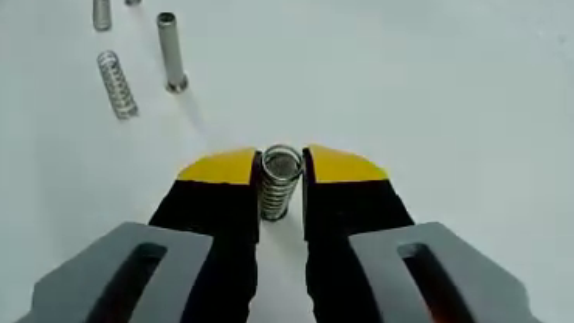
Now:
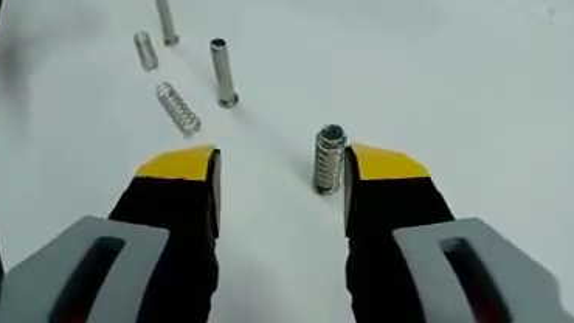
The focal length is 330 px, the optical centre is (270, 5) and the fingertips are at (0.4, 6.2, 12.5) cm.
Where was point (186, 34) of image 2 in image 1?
out of view
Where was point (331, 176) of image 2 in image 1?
[278, 208]
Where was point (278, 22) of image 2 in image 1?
out of view
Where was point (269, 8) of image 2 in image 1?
out of view
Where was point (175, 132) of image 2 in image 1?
[109, 113]
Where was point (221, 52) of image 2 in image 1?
[168, 28]
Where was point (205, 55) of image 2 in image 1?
[154, 28]
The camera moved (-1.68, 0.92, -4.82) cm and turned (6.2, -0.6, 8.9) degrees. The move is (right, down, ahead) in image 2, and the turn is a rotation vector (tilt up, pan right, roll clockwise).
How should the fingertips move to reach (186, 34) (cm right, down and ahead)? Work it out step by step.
In image 1: out of view, so can't triangulate
Depth by eye ≈ 34.7 cm
Right of the camera ≈ -9.1 cm
Down from the camera ≈ 3.2 cm
From the fingertips = (right, down, depth) - fingertips = (-9.1, 3.2, 34.7) - (0.4, 6.2, 12.5) = (-9.5, -3.0, 22.2) cm
Would the fingertips close on that exact spot? no
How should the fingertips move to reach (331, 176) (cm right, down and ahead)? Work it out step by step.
In image 1: (278, 208)
Lens distortion: too large to triangulate
Depth by eye ≈ 17.4 cm
Right of the camera ≈ 3.6 cm
Down from the camera ≈ 10.1 cm
From the fingertips = (right, down, depth) - fingertips = (3.6, 10.1, 17.4) - (0.4, 6.2, 12.5) = (3.2, 3.9, 4.9) cm
Would the fingertips close on that exact spot? no
